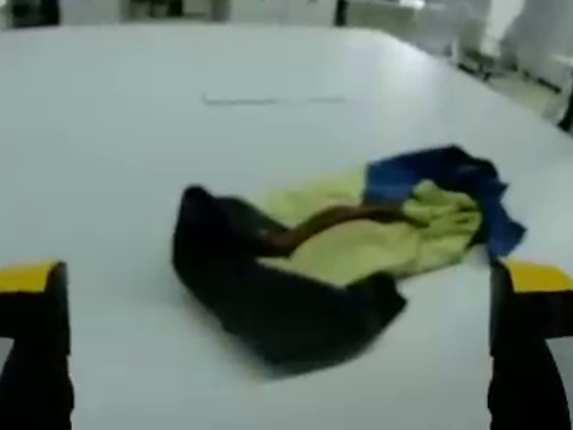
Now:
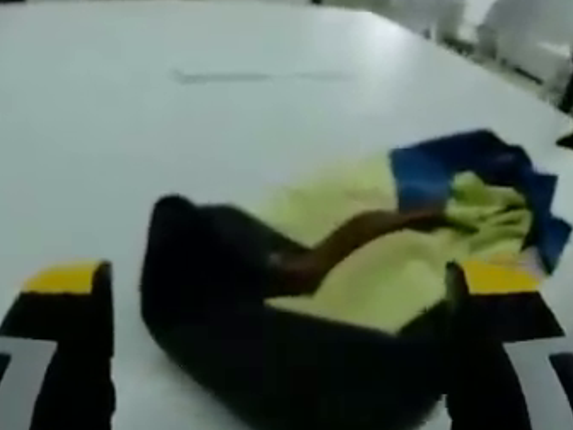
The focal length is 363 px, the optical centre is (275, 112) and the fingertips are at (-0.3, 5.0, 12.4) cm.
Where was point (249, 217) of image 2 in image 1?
[249, 205]
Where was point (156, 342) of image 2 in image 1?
[181, 282]
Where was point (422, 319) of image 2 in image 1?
[363, 281]
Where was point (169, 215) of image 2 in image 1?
[194, 200]
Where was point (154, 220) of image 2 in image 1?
[183, 202]
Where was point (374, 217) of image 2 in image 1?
[341, 210]
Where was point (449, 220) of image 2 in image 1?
[405, 216]
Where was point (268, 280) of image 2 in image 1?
[258, 246]
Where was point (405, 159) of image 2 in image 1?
[379, 169]
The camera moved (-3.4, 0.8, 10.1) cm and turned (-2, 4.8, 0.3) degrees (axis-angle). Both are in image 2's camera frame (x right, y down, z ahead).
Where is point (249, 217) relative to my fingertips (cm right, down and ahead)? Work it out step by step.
In image 1: (249, 205)
Lens distortion: small
With the camera's turn undone = (249, 205) rotated by (2, -4.8, -0.3) degrees = (219, 193)
Parallax in x = 219 - 249 = -30 px
Pixels from centre = 219 - 275 = -56 px
Depth = (focal length × move right - pixels from centre × move ahead) / parallax = (363 × (-3.4) - (-56) × 10.1) / (-30) = (-1234.2 - (-565.6)) / (-30) = -668.6 / (-30) = 22.3 cm
Right of the camera ≈ -1.6 cm
Down from the camera ≈ 6.7 cm
From the fingertips = (right, down, depth) - fingertips = (-1.6, 6.7, 22.3) - (-0.3, 5.0, 12.4) = (-1.3, 1.7, 9.9) cm
Would closing now pinch that exact spot? no
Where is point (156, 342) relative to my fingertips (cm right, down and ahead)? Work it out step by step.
In image 1: (181, 282)
Lens distortion: too large to triangulate
Depth by eye ≈ 14.1 cm
Right of the camera ≈ -5.7 cm
Down from the camera ≈ 10.9 cm
From the fingertips = (right, down, depth) - fingertips = (-5.7, 10.9, 14.1) - (-0.3, 5.0, 12.4) = (-5.4, 5.9, 1.7) cm
Would closing now pinch that exact spot? no
